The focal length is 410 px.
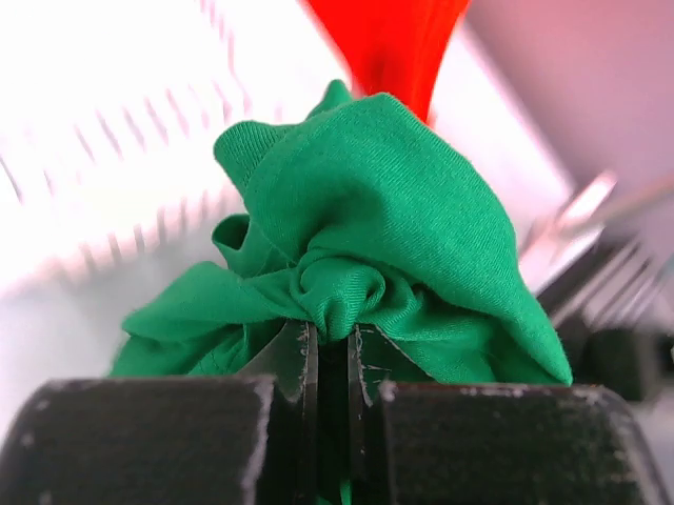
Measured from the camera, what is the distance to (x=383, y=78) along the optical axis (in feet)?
1.860

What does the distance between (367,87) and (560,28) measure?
33.2 cm

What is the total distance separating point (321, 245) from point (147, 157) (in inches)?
13.92

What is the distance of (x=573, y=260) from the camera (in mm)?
636

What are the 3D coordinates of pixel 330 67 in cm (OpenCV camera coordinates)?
(-1.4, -25.5, 55.6)

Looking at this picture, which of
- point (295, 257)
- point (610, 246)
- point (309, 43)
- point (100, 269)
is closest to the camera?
point (295, 257)

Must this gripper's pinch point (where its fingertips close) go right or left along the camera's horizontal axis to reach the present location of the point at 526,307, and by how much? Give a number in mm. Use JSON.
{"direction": "right", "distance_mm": 54}

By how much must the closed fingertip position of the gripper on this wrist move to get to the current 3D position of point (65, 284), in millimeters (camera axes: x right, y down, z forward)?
(-239, 8, 207)

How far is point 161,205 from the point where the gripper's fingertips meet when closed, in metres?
0.179

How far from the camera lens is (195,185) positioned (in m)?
0.285

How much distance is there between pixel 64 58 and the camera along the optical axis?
0.410m

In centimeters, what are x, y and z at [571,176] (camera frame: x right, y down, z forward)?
(39.6, -13.7, 70.1)

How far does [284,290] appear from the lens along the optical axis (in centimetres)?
12.0

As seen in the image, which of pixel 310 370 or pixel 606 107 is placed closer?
pixel 310 370

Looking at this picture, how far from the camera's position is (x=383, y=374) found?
0.260ft

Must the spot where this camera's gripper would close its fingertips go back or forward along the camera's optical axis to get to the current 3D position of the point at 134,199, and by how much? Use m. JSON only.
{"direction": "forward", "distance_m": 0.245}

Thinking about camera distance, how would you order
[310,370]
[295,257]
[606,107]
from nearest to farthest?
[310,370] < [295,257] < [606,107]

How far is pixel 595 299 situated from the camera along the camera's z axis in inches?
24.09

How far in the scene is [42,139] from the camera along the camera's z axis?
1.220ft

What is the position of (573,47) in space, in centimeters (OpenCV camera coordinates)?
(35.9, -32.1, 62.8)

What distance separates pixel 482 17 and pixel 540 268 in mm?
458

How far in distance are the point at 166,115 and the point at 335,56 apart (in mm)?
259

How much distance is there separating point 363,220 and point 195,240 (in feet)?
1.125

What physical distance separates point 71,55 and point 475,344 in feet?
1.587

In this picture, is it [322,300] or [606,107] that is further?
[606,107]

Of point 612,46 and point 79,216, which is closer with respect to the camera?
point 79,216

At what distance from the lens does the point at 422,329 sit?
12.3cm
